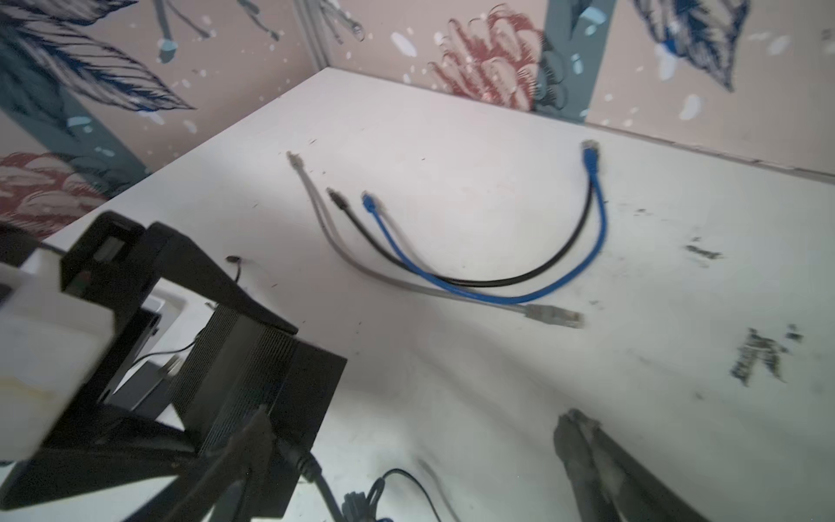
Question: State the gripper-frame displacement from the fingertips to the plug at <298, 456>. Measure in centimeters.
Answer: 4.7 to the left, 3.5 down, 1.1 forward

Question: What distance along the pointing axis separates the jaws from the switch at <271, 371>, in centimeters? Leave out the unit.
Answer: 4.1

Question: Is the gripper more to the left than the switch at <271, 371> is?
Answer: no

